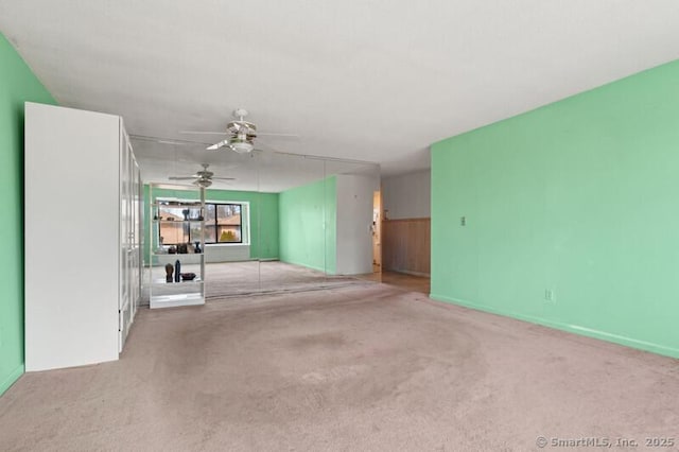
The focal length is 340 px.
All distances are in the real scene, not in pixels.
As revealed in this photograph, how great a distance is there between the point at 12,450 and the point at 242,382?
1231 mm

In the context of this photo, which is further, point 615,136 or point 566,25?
point 615,136

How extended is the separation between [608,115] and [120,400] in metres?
4.89

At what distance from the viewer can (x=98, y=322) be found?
284cm

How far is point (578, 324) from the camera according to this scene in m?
3.63

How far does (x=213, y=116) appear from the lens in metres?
4.29

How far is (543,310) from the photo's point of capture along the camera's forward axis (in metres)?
3.98

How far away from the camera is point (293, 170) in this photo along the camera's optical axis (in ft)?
23.5

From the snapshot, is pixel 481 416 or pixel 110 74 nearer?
pixel 481 416

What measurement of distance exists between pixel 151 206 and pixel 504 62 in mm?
5039

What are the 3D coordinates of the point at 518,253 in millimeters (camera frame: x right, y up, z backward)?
(2262, -342, -4270)

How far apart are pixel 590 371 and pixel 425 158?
4822 millimetres

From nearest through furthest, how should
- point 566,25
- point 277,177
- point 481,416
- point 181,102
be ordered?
point 481,416
point 566,25
point 181,102
point 277,177

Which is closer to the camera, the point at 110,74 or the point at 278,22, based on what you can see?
the point at 278,22

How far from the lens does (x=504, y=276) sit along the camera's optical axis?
14.5 ft

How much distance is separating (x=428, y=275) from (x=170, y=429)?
22.7 feet

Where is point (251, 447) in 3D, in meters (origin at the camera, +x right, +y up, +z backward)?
(-0.45, -1.15, -1.75)

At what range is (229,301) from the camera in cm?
535

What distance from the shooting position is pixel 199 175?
19.7 ft

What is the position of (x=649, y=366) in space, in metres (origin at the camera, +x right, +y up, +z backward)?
(2.53, -1.15, -2.75)

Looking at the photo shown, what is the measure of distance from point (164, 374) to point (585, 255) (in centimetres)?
418

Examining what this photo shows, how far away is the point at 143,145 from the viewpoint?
541 cm

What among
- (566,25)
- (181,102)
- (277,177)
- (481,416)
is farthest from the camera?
(277,177)
